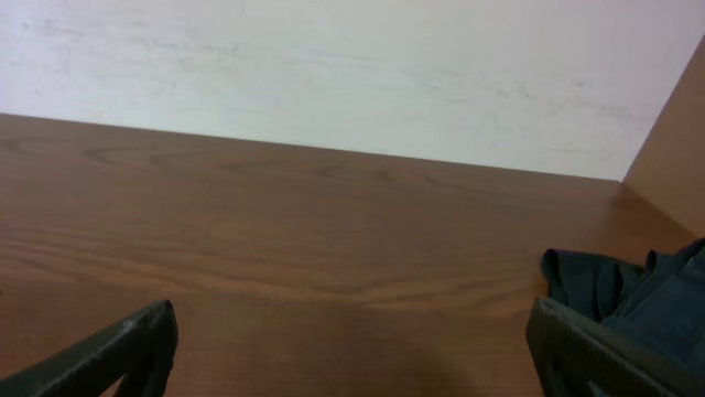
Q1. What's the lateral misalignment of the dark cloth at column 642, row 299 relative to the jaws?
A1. 26 centimeters to the right.

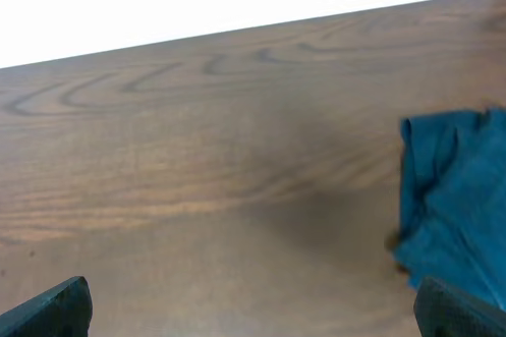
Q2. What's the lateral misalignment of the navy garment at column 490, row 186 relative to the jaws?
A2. 27 centimeters to the right.

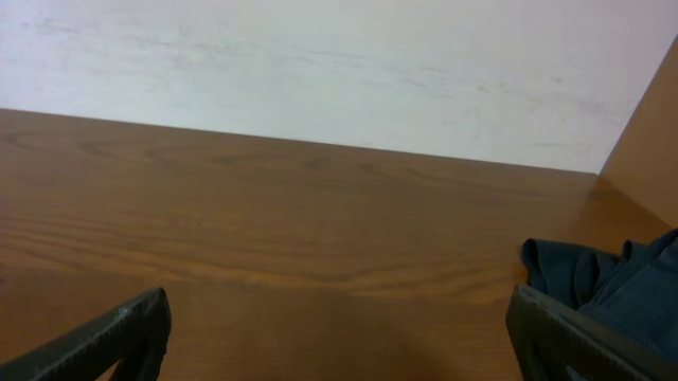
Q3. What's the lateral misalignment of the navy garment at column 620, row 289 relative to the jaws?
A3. 26 centimeters to the right.

